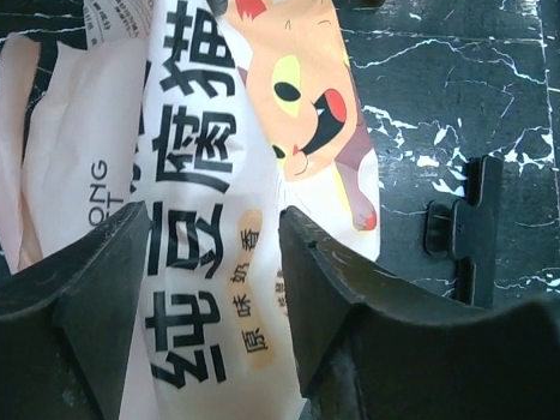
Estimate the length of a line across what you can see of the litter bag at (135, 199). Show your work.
Real size ≈ 16.4 cm
Edge pixels: (0, 237), (367, 135)
Size in the image = √((367 − 0)² + (237 − 135)²) = 381 px
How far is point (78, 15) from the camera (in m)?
0.303
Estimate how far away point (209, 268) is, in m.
0.151
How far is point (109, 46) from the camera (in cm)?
18.4
